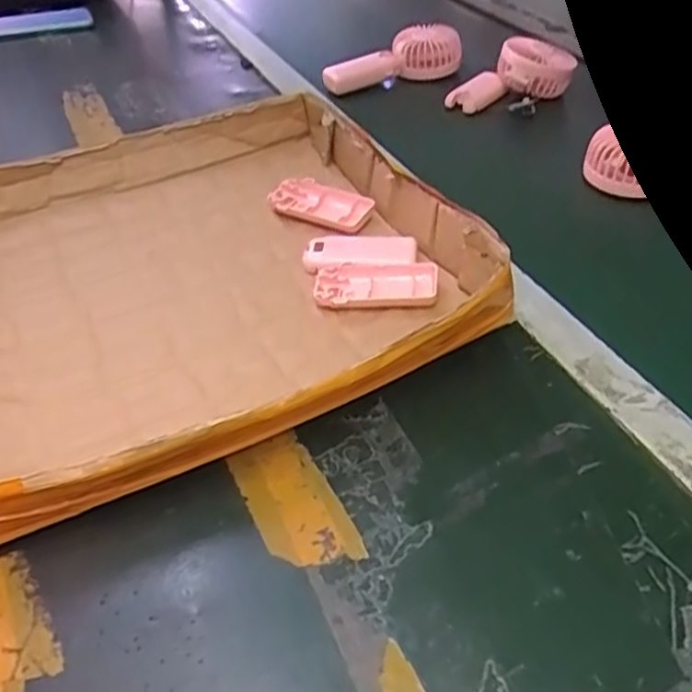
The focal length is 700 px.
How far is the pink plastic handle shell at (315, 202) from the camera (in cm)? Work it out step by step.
Edges: (273, 190), (369, 218)
Physical span ≈ 9.2 cm
Span in the image = √((369 - 273)² + (218 - 190)²) = 100 px
Depth = focal length · physical span / span in the image = 700 · 9.2 / 100 = 64.4 cm
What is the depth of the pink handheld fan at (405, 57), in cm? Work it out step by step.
Edges: (322, 71), (462, 48)
Physical span ≈ 17.6 cm
Span in the image = √((462 - 322)² + (71 - 48)²) = 142 px
Depth = focal length · physical span / span in the image = 700 · 17.6 / 142 = 86.8 cm
